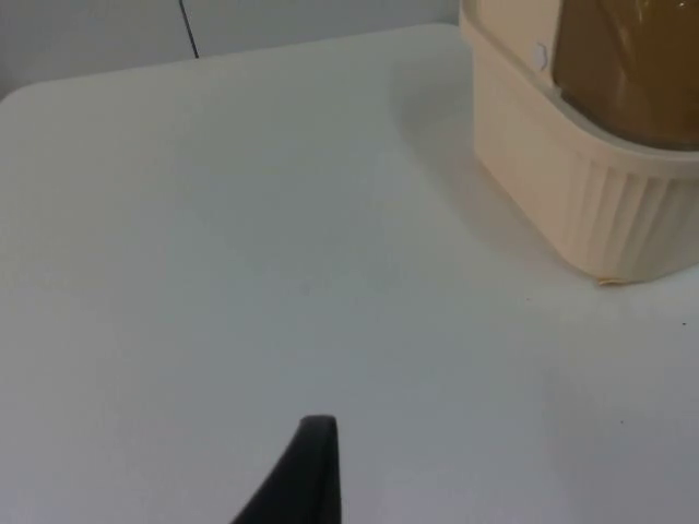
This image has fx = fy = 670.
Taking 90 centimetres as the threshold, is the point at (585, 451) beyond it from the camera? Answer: No
